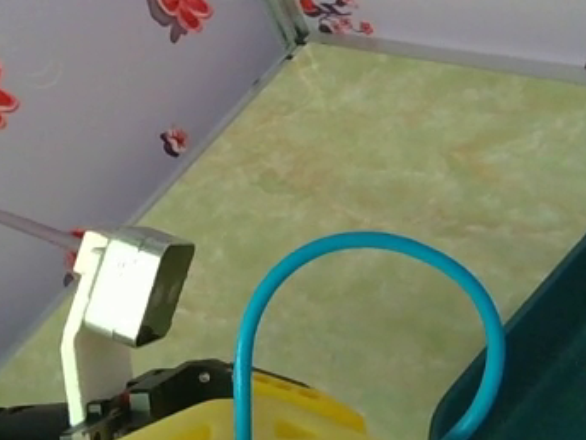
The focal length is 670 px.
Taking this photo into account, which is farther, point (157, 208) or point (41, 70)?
point (157, 208)

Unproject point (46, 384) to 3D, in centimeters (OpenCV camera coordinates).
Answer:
(-23.9, 16.0, 63.6)

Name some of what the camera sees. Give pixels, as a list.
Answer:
- blue cable [368, 243]

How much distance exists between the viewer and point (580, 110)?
0.61 metres

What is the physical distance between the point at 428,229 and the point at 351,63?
27.8 centimetres

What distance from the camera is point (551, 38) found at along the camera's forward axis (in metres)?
0.67

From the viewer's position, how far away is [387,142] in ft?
2.22

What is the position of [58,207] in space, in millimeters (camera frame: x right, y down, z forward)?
(-272, -15, 750)

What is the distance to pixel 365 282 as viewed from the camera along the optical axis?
1.899 ft

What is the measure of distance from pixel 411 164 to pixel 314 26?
331 millimetres

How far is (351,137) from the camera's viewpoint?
0.70 metres

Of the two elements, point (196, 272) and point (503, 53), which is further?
point (503, 53)

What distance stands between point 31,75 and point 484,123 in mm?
466

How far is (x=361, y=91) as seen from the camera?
746 millimetres

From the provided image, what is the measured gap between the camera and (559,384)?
1.523 ft

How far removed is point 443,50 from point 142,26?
0.35 meters

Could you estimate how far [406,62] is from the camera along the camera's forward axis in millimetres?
750

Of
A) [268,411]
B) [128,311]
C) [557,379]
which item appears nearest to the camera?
[268,411]
